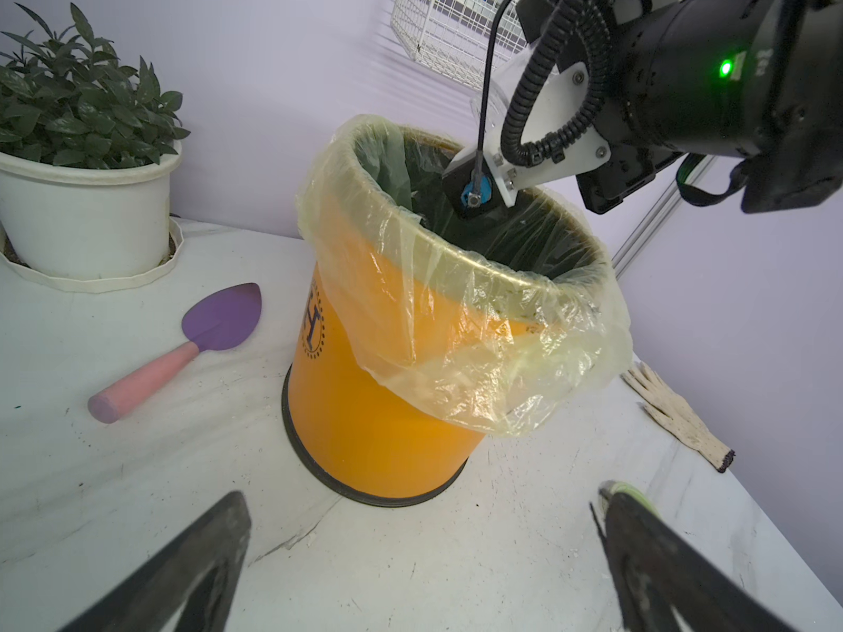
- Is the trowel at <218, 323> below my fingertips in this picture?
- No.
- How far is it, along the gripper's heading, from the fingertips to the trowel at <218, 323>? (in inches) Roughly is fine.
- That'd be 12 in.
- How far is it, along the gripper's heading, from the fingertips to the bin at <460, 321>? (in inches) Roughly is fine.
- That'd be 4 in.
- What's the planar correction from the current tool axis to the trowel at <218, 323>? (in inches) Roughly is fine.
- Shift 10 in left and 4 in down.
